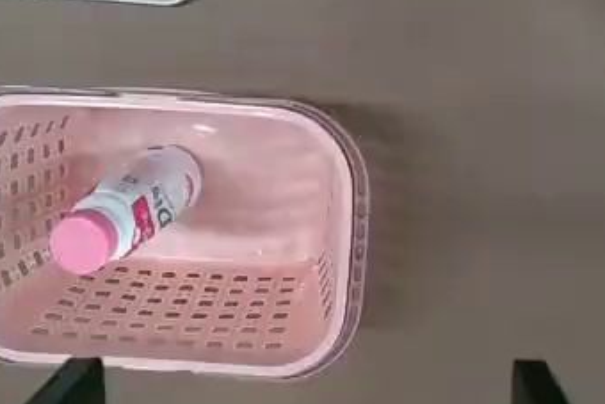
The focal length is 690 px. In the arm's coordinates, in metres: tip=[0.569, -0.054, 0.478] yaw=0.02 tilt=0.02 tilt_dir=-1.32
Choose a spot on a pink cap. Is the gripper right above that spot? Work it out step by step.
Pink cap: at (84, 241)
Spot straight below the gripper: (343, 156)
Offset right in the picture ≈ -0.163 m
Offset up in the picture ≈ -0.048 m
Picture right, in the arm's axes = (cos(yaw), sin(yaw)) = (cos(0.02), sin(0.02)) = (1.000, 0.020)
Picture up, in the arm's axes = (-sin(yaw), cos(yaw)) = (-0.020, 1.000)
Move = offset right × picture right + offset up × picture up = -0.163 × (1.000, 0.020) + (-0.048) × (-0.020, 1.000) = (-0.162, -0.051) m
Target = tip + move = (0.569, -0.054) + (-0.162, -0.051) = (0.407, -0.105) m
Distance to move = √((-0.162)² + (-0.051)²) = 0.170 m
Lined up (within 0.02 m)? 0.170 ≥ 0.02, so no
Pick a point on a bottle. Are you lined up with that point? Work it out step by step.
Bottle: at (139, 202)
Spot straight below the gripper: (343, 156)
Offset right in the picture ≈ -0.144 m
Offset up in the picture ≈ -0.035 m
Picture right, in the arm's axes = (cos(yaw), sin(yaw)) = (cos(0.02), sin(0.02)) = (1.000, 0.020)
Picture up, in the arm's axes = (-sin(yaw), cos(yaw)) = (-0.020, 1.000)
Move = offset right × picture right + offset up × picture up = -0.144 × (1.000, 0.020) + (-0.035) × (-0.020, 1.000) = (-0.143, -0.038) m
Target = tip + move = (0.569, -0.054) + (-0.143, -0.038) = (0.426, -0.092) m
Distance to move = √((-0.143)² + (-0.038)²) = 0.148 m
Lined up (within 0.02 m)? 0.148 ≥ 0.02, so no
